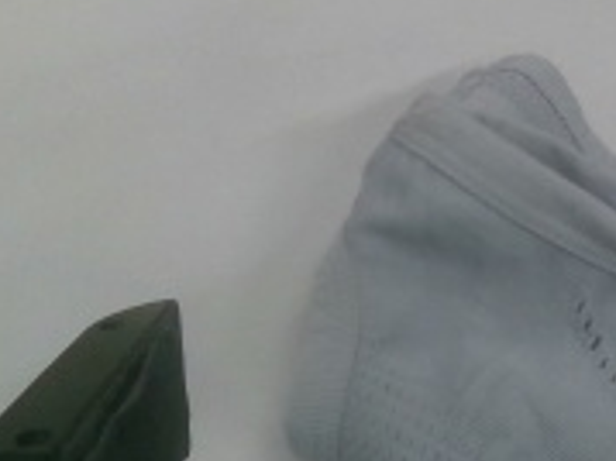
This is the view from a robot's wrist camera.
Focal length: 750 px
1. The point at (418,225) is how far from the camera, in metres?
0.168 m.
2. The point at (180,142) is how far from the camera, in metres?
0.216 m.
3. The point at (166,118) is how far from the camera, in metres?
0.220 m.
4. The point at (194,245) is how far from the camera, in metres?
0.200 m.
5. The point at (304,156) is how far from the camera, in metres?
0.220 m.
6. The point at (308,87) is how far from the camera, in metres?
0.233 m.
